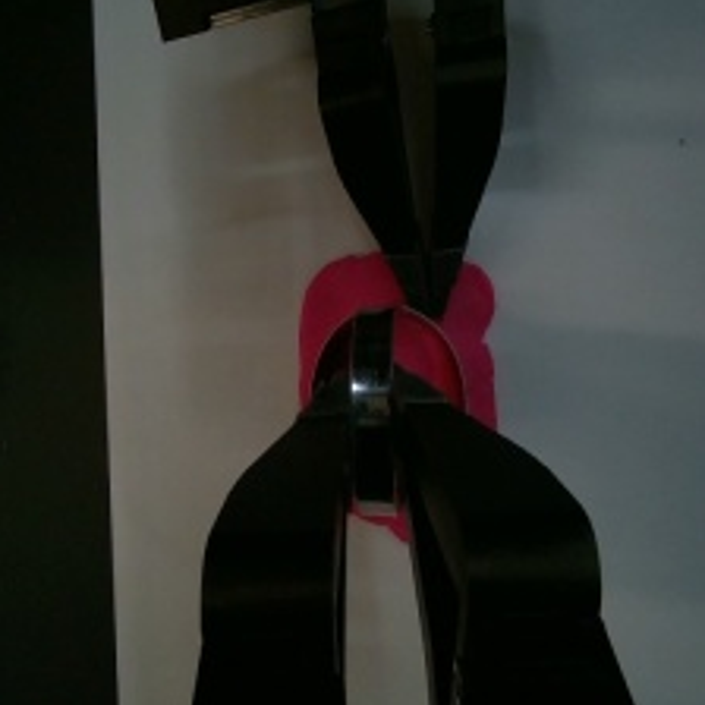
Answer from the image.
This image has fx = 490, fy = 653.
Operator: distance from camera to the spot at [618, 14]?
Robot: 20.9 cm.
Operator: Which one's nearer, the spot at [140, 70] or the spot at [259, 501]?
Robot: The spot at [259, 501].
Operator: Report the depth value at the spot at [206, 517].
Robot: 23.3 cm.
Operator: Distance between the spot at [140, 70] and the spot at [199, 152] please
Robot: 4.6 cm.
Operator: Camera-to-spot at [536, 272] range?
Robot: 21.3 cm.
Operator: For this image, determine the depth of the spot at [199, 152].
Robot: 23.6 cm.
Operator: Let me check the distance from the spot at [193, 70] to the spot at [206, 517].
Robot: 16.3 cm.
